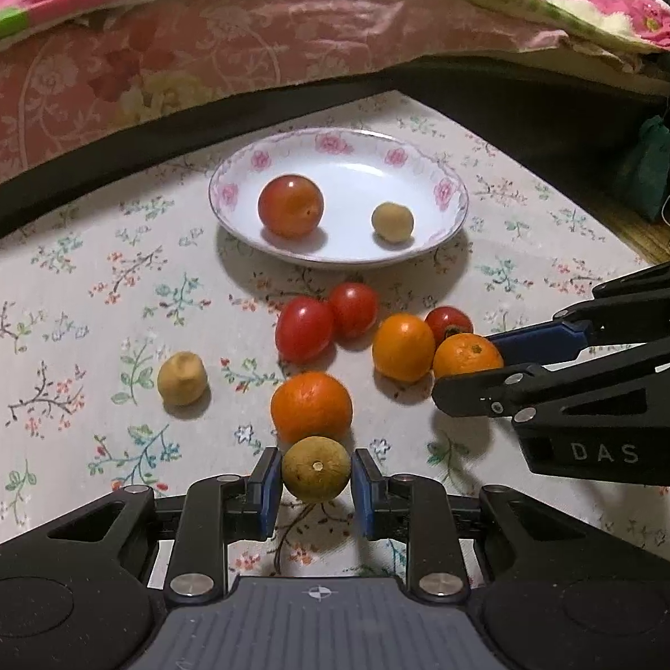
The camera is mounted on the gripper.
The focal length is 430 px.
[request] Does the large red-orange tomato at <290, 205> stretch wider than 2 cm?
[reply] Yes.
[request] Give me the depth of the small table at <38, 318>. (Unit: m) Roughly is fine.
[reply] 0.24 m.
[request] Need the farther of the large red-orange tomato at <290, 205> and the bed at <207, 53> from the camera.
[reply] The bed.
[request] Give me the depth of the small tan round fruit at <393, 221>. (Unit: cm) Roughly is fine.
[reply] 26 cm.
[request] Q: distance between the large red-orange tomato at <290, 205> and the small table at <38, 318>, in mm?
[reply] 186 mm.
